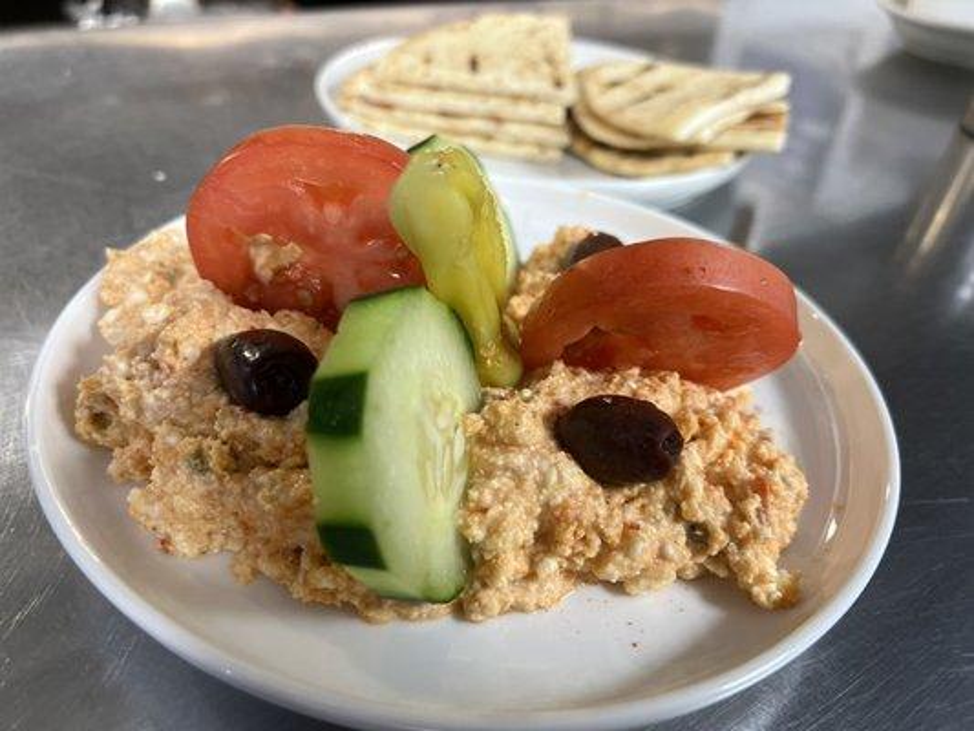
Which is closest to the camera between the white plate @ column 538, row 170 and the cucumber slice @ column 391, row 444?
The cucumber slice
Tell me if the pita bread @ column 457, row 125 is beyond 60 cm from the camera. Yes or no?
No
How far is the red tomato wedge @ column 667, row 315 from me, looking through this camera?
Roughly 28.7 cm
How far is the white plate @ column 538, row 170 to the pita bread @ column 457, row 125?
Roughly 3.4 cm
